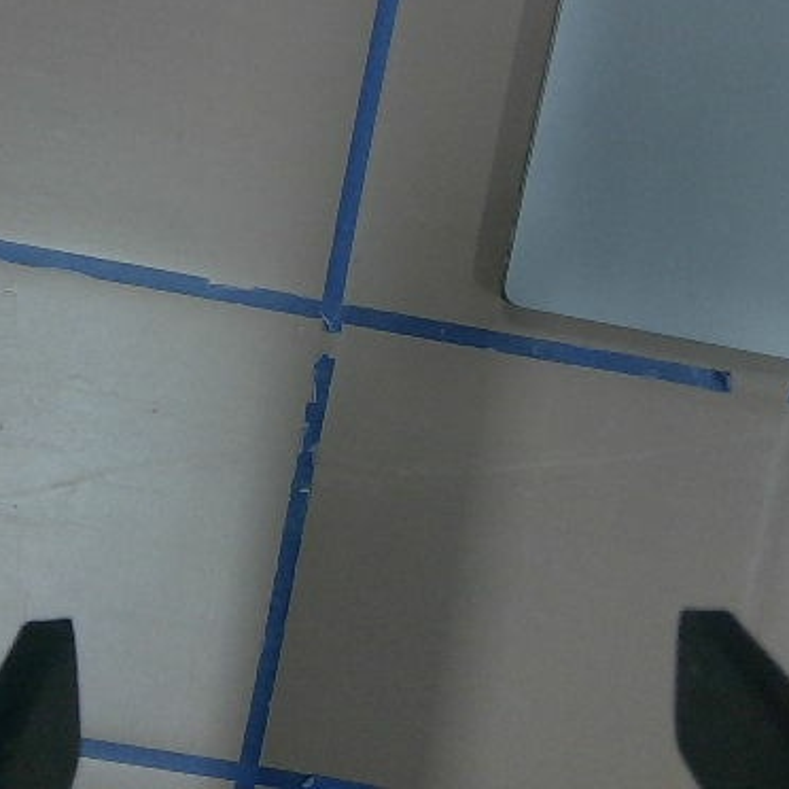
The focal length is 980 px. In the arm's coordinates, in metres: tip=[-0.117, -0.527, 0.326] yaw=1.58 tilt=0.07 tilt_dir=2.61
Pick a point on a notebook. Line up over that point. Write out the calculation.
Notebook: pixel (747, 164)
Going straight down, the gripper lands at: (296, 368)
Gap right in the picture: about 0.225 m
Gap up in the picture: about 0.099 m
Picture right, in the arm's axes = (cos(yaw), sin(yaw)) = (cos(1.58), sin(1.58)) = (-0.009, 1.000)
Picture up, in the arm's axes = (-sin(yaw), cos(yaw)) = (-1.000, -0.009)
Move = gap right * picture right + gap up * picture up = 0.225 * (-0.009, 1.000) + 0.099 * (-1.000, -0.009) = (-0.101, 0.224) m
Goal = tip + move = (-0.117, -0.527) + (-0.101, 0.224) = (-0.218, -0.303) m
Distance to move = sqrt((-0.101)^2 + 0.224^2) = 0.246 m
Lined up to begin with (within 0.02 m)? 0.246 >= 0.02, so no
